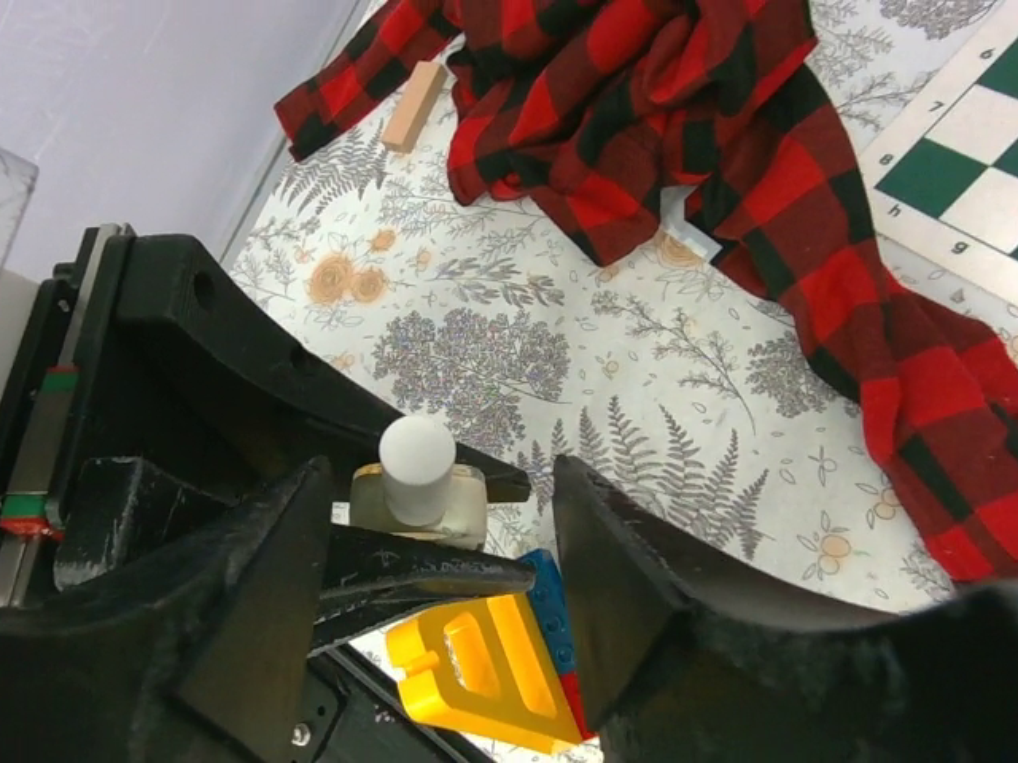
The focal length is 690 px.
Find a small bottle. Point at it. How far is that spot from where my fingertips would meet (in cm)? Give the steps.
Where the fingertips would meet: at (437, 474), depth: about 14.9 cm
Small bottle: at (417, 493), depth: about 14.7 cm
Forward = object depth - fingertip depth = 14.7 - 14.9 = -0.2 cm
Right of the fingertips: about -0.4 cm
Down from the fingertips: about 0.4 cm
Straight-line distance = sqrt(forward^2 + right^2 + down^2) = sqrt((-0.2)^2 + (-0.4)^2 + 0.4^2) = 0.6 cm
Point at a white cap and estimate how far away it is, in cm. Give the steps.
Pixel: (417, 445)
Edges: (382, 471), (450, 471)
Apparent span = 450 - 382 = 68 px
Real span: about 1.4 cm
Depth = focal length * real span / apparent span = 690 * 1.4 / 68 = 14.2 cm
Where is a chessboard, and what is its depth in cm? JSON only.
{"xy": [983, 167], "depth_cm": 36.1}
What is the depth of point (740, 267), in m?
0.406
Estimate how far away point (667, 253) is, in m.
0.433
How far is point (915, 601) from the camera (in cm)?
32.6
